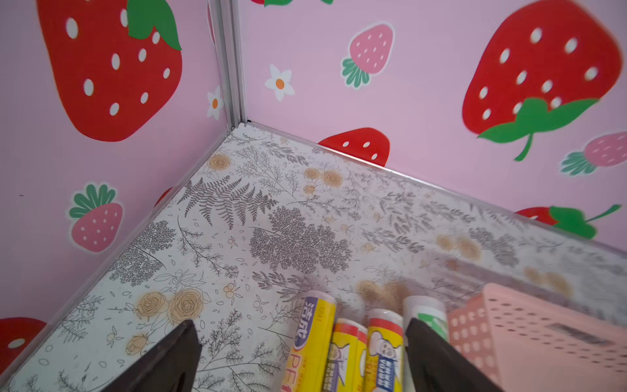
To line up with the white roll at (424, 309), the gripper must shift right.
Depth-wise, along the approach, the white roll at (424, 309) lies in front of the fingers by 0.110m.
